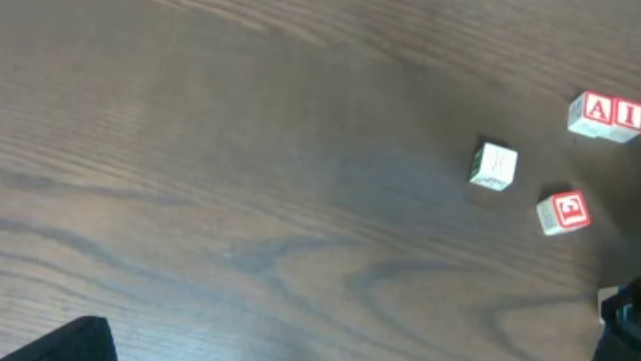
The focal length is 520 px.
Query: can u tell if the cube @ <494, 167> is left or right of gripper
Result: Right
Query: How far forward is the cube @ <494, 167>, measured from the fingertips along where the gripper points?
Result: 33.4 cm
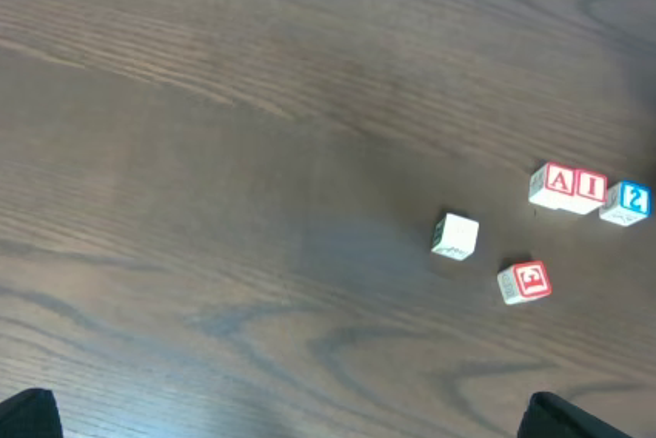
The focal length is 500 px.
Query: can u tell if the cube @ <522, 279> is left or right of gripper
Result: Right
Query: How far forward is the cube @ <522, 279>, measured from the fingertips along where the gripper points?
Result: 30.7 cm
